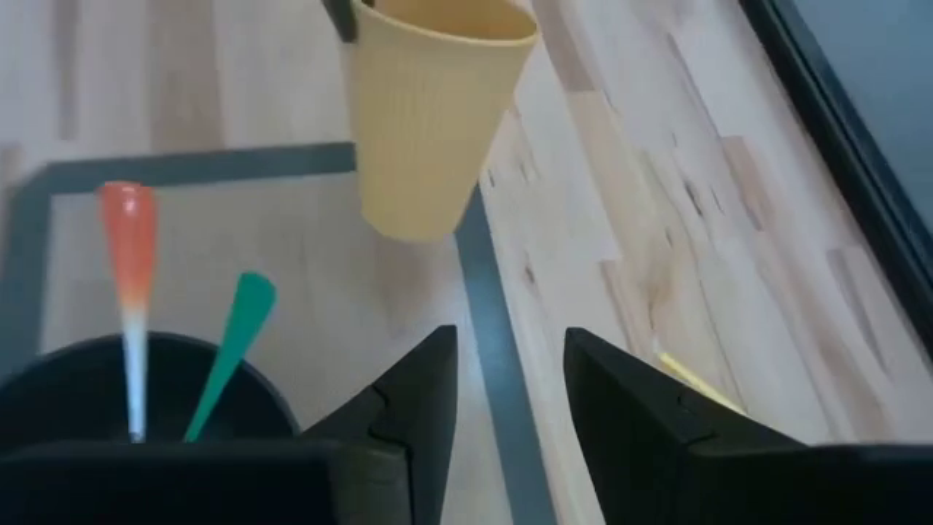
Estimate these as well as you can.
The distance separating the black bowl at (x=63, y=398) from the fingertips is 229 millimeters.
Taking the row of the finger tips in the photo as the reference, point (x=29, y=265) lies above it.
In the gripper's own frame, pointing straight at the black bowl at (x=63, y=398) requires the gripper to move down.
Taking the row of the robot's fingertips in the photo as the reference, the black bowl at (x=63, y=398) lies below it.
